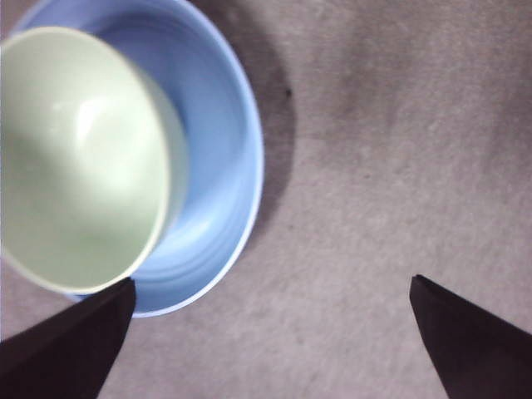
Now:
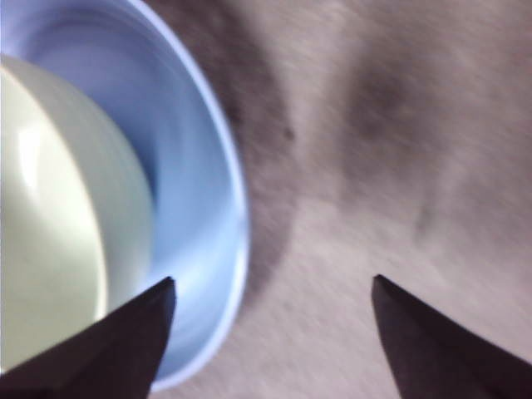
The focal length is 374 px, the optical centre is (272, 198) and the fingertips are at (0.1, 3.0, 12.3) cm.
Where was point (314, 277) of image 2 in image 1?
[310, 199]
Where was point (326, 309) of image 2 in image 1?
[320, 223]
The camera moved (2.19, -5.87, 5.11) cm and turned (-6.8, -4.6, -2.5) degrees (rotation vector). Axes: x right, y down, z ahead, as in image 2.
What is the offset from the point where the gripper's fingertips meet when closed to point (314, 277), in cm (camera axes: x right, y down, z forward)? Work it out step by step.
Same point in image 1: (310, 199)
Lens distortion: small
Corrected for the turn = (310, 199) rotated by (6.8, 4.6, 2.5) degrees = (342, 157)
Shift in y = 157 - 277 = -120 px
Pixels from centre = 157 - 198 = -41 px
Depth = (focal length · move down - pixels from centre · move ahead) / shift = (374 · (-5.87) - (-41) · 5.11) / (-120) = (-2195.38 - (-209.51)) / (-120) = -1985.87 / (-120) = 16.5 cm
Right of the camera = (x - centre x) · depth / focal length = (314 - 272) · 16.5 / 374 = 1.9 cm
Down from the camera = (y - centre y) · depth / focal length = (277 - 198) · 16.5 / 374 = 3.5 cm
From the fingertips = (right, down, depth) - fingertips = (1.9, 3.5, 16.5) - (0.1, 3.0, 12.3) = (1.8, 0.5, 4.2) cm
Would the fingertips close on that exact spot? no
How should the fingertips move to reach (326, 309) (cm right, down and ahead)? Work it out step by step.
Same point in image 1: (320, 223)
Lens distortion: small
Corrected for the turn = (320, 223) rotated by (6.8, 4.6, 2.5) degrees = (351, 181)
Shift in y = 181 - 309 = -128 px
Pixels from centre = 181 - 198 = -17 px
Depth = (focal length · move down - pixels from centre · move ahead) / shift = (374 · (-5.87) - (-17) · 5.11) / (-128) = (-2195.38 - (-86.87)) / (-128) = -2108.51 / (-128) = 16.5 cm
Right of the camera = (x - centre x) · depth / focal length = (326 - 272) · 16.5 / 374 = 2.4 cm
Down from the camera = (y - centre y) · depth / focal length = (309 - 198) · 16.5 / 374 = 4.9 cm
From the fingertips = (right, down, depth) - fingertips = (2.4, 4.9, 16.5) - (0.1, 3.0, 12.3) = (2.3, 1.9, 4.2) cm
Would the fingertips close on that exact spot? no
